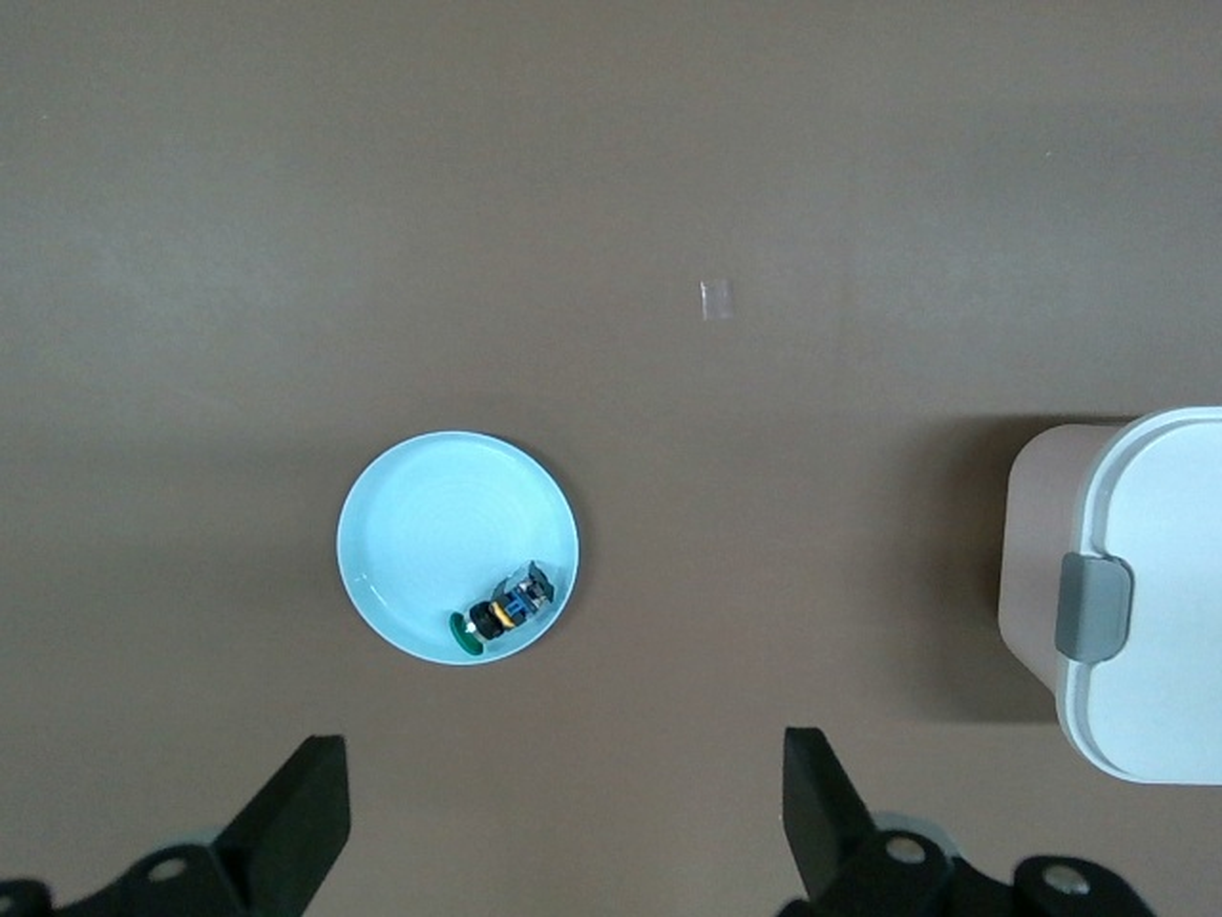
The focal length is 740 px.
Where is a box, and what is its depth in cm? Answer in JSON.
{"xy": [1148, 593], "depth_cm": 43.3}
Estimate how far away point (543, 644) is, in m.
0.60
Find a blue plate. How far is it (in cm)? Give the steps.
Pixel: (430, 535)
Edges: (337, 549), (579, 549)
Size in pixels = 579 − 337 = 242 px
Actual size ≈ 18.7 cm
Depth = focal length × actual size / size in pixels = 740 × 18.7 / 242 = 57.2 cm
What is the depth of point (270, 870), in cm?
11.7
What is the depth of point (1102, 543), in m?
0.43
